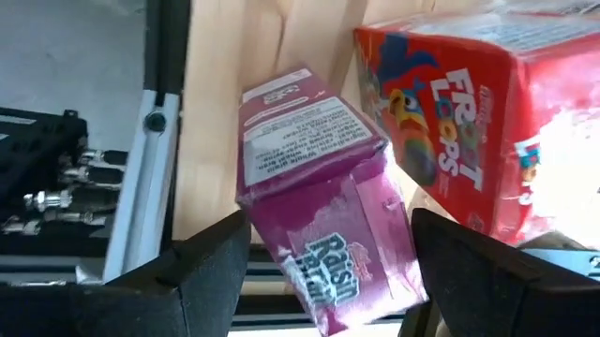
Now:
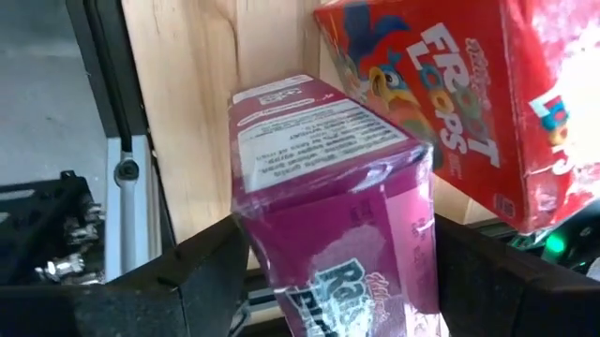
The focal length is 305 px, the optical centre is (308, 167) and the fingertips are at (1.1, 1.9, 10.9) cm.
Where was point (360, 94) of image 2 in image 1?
[376, 109]
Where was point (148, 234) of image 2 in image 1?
[162, 186]
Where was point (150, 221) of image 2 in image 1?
[166, 173]
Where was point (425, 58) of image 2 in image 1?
[444, 92]
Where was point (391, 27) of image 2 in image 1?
[422, 61]
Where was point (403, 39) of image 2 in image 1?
[430, 73]
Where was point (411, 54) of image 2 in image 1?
[433, 87]
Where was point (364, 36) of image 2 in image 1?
[395, 63]
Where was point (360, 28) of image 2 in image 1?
[394, 55]
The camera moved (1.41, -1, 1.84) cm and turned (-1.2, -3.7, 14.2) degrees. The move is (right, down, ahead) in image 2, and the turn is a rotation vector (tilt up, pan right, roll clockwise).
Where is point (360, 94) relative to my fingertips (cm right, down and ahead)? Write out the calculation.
Same point in image 1: (376, 109)
Lens distortion: small
Without the rotation = (376, 109) rotated by (1.2, 3.7, -14.2) degrees = (380, 84)
Shift in x = 380 - 360 = 20 px
Pixels from centre = 380 - 308 = 72 px
Depth = (focal length * move right - pixels from centre * move ahead) / shift = (305 * 1.41 - 72 * 1.84) / 20 = (430.05 - 132.48) / 20 = 297.57 / 20 = 14.9 cm
Right of the camera = (x - centre x) * depth / focal length = (360 - 308) * 14.9 / 305 = 2.5 cm
Down from the camera = (y - centre y) * depth / focal length = (94 - 167) * 14.9 / 305 = -3.6 cm
Offset = (right, down, depth) - fingertips = (2.5, -3.6, 14.9) - (1.1, 1.9, 10.9) = (1.4, -5.5, 4.0) cm
Between the fingers? no
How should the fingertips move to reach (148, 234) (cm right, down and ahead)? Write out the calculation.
Same point in image 1: (162, 186)
Lens distortion: small
Without the rotation = (162, 186) rotated by (1.2, 3.7, -14.2) degrees = (194, 211)
Shift in x = 194 - 148 = 46 px
Pixels from centre = 194 - 308 = -114 px
Depth = (focal length * move right - pixels from centre * move ahead) / shift = (305 * 1.41 - (-114) * 1.84) / 46 = (430.05 - (-209.76)) / 46 = 639.81 / 46 = 13.9 cm
Right of the camera = (x - centre x) * depth / focal length = (148 - 308) * 13.9 / 305 = -7.3 cm
Down from the camera = (y - centre y) * depth / focal length = (234 - 167) * 13.9 / 305 = 3.1 cm
Offset = (right, down, depth) - fingertips = (-7.3, 3.1, 13.9) - (1.1, 1.9, 10.9) = (-8.4, 1.2, 3.0) cm
Between the fingers? no
